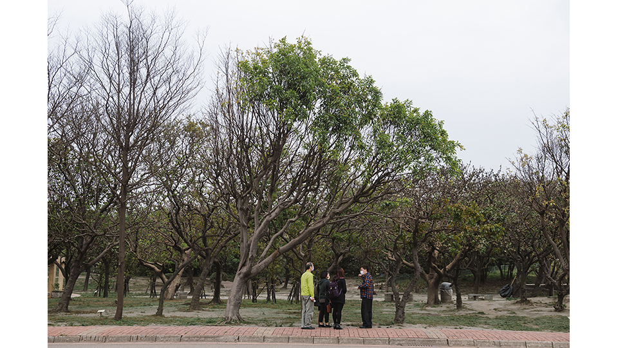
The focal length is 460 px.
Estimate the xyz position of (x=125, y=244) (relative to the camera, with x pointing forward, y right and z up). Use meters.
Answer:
(21.58, -8.65, -3.33)

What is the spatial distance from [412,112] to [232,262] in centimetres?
3249

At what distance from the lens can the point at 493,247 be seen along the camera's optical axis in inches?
1022

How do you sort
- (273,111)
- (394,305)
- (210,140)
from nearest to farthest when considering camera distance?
1. (273,111)
2. (210,140)
3. (394,305)

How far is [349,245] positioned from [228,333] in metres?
9.84

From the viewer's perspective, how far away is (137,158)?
549 inches

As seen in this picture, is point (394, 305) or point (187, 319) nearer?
point (187, 319)

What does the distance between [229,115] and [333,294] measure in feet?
19.8

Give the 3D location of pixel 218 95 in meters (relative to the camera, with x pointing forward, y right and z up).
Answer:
(14.52, -2.88, 2.49)

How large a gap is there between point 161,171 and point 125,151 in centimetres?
187

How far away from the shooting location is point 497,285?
4100 centimetres

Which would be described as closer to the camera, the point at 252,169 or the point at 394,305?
the point at 252,169

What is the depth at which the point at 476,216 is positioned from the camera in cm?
1491

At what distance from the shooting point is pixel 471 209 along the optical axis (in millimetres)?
14875

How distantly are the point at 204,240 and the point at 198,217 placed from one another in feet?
15.4

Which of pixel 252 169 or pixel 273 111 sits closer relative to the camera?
pixel 273 111

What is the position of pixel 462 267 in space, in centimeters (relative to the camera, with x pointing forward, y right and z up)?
(3064, 1030, -628)

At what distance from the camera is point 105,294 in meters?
32.3

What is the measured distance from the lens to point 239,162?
14188 millimetres

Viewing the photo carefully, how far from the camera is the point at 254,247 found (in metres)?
14.0

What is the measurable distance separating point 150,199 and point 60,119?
194 inches

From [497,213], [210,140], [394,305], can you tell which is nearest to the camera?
[210,140]

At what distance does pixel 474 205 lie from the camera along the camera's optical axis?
15.9 meters
